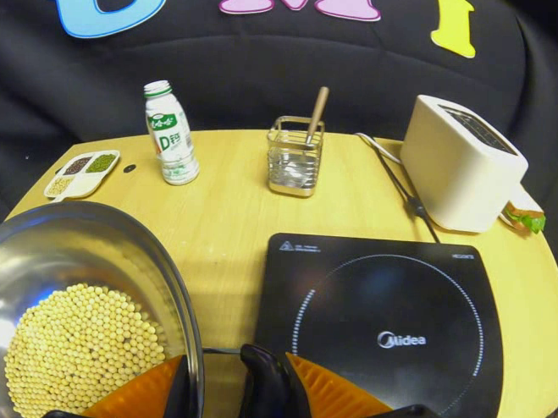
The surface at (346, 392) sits 3 inches from the camera.
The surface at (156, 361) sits 6 inches from the camera.
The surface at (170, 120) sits 15 inches from the camera.
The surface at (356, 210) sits 17 inches from the camera.
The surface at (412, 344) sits 8 inches from the camera.
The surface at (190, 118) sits 27 inches from the camera.
